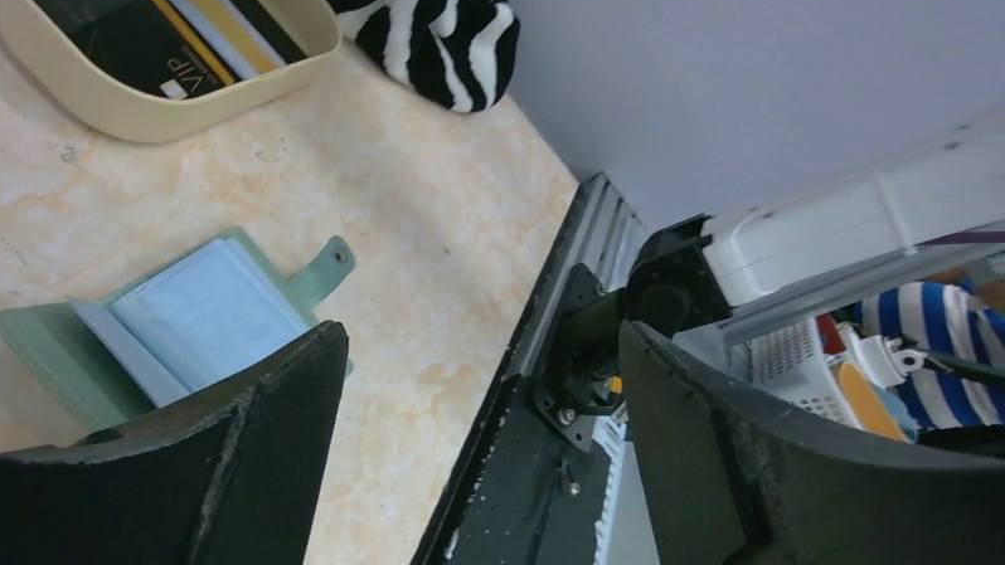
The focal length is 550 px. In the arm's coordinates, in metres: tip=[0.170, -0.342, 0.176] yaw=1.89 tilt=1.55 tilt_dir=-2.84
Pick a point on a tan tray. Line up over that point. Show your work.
Tan tray: pixel (139, 117)
Going straight down, the gripper lands at: (236, 475)
Gap right in the picture ≈ -0.103 m
Gap up in the picture ≈ 0.140 m
Picture right, in the arm's axes = (cos(yaw), sin(yaw)) = (cos(1.89), sin(1.89)) = (-0.314, 0.949)
Picture up, in the arm's axes = (-sin(yaw), cos(yaw)) = (-0.949, -0.314)
Move = gap right × picture right + gap up × picture up = -0.103 × (-0.314, 0.949) + 0.140 × (-0.949, -0.314) = (-0.101, -0.142) m
Goal = tip + move = (0.170, -0.342) + (-0.101, -0.142) = (0.069, -0.484) m
Length of the move = √((-0.101)² + (-0.142)²) = 0.174 m
Lined up to begin with (within 0.02 m)? 0.174 ≥ 0.02, so no
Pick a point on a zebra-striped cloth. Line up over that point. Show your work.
Zebra-striped cloth: pixel (425, 11)
Going straight down, the gripper lands at: (236, 475)
Gap right in the picture ≈ 0.023 m
Gap up in the picture ≈ 0.354 m
Picture right, in the arm's axes = (cos(yaw), sin(yaw)) = (cos(1.89), sin(1.89)) = (-0.314, 0.949)
Picture up, in the arm's axes = (-sin(yaw), cos(yaw)) = (-0.949, -0.314)
Move = gap right × picture right + gap up × picture up = 0.023 × (-0.314, 0.949) + 0.354 × (-0.949, -0.314) = (-0.343, -0.089) m
Goal = tip + move = (0.170, -0.342) + (-0.343, -0.089) = (-0.173, -0.431) m
Length of the move = √((-0.343)² + (-0.089)²) = 0.354 m
Lined up to begin with (within 0.02 m)? 0.354 ≥ 0.02, so no
